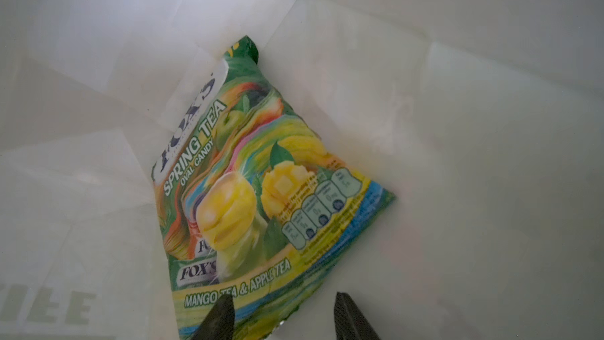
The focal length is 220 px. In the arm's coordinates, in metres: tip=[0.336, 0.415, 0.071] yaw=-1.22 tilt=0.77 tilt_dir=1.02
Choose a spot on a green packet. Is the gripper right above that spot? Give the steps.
Green packet: pixel (264, 206)
Where the gripper would land: (297, 293)
Gap right in the picture: about -0.017 m
Gap up in the picture: about 0.039 m
Picture right, in the arm's axes = (cos(yaw), sin(yaw)) = (cos(-1.22), sin(-1.22)) = (0.344, -0.939)
Picture up, in the arm's axes = (-sin(yaw), cos(yaw)) = (0.939, 0.344)
Move = gap right * picture right + gap up * picture up = -0.017 * (0.344, -0.939) + 0.039 * (0.939, 0.344) = (0.031, 0.029) m
Goal = tip + move = (0.336, 0.415) + (0.031, 0.029) = (0.367, 0.444) m
Length of the move = sqrt(0.031^2 + 0.029^2) = 0.042 m
Lined up (within 0.02 m)? 0.042 >= 0.02, so no
